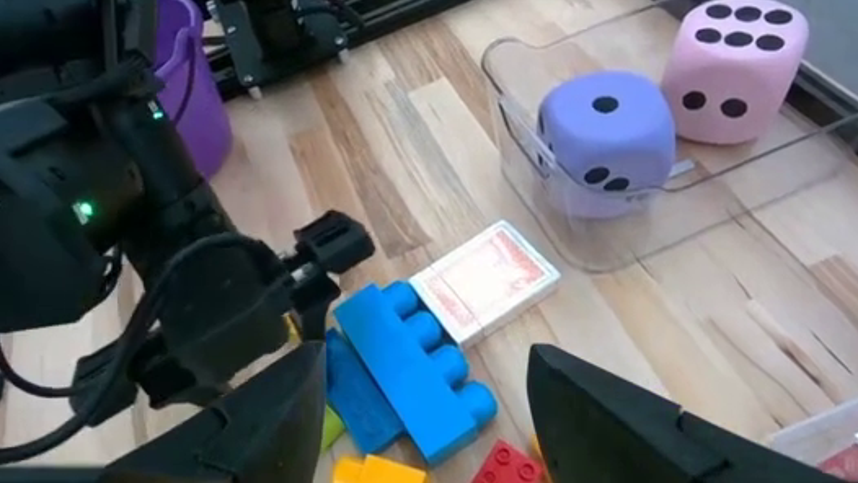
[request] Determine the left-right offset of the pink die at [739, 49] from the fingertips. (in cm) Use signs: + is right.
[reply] +24.2
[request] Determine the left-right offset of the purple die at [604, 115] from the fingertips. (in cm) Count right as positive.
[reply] +14.3
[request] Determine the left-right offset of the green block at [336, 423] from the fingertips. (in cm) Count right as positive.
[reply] -4.0
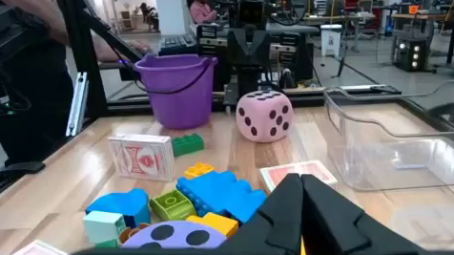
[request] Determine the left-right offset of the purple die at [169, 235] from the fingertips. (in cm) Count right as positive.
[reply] -8.8
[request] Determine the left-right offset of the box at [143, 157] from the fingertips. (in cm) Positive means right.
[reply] -19.8
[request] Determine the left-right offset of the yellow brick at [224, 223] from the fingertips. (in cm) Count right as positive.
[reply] -6.0
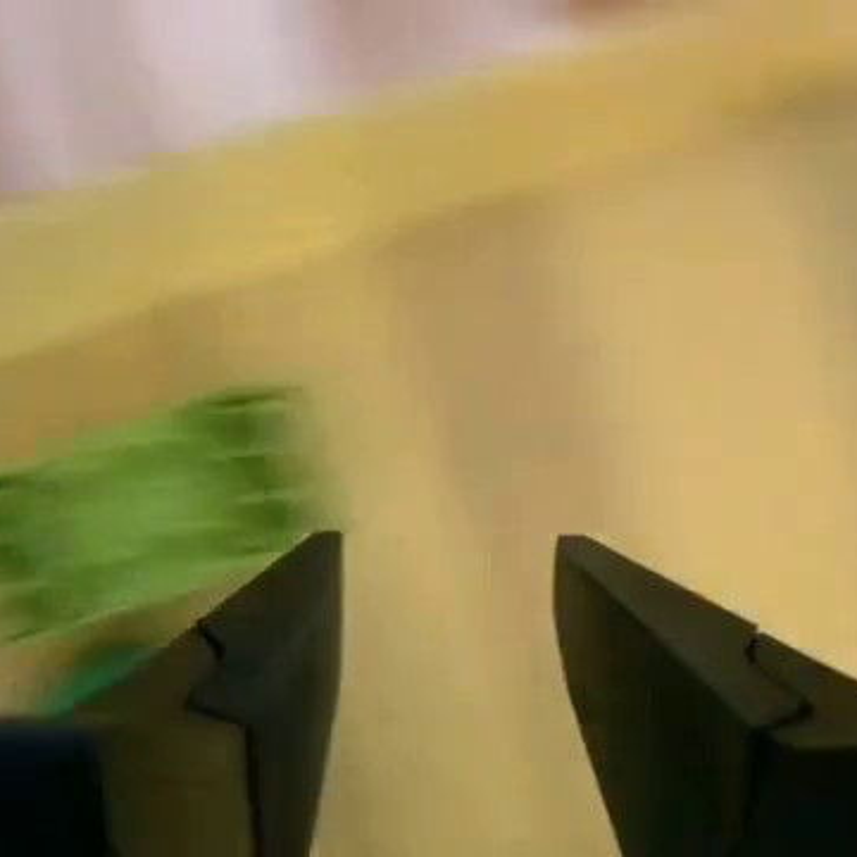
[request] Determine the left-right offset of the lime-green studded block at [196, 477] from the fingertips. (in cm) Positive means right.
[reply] -4.7
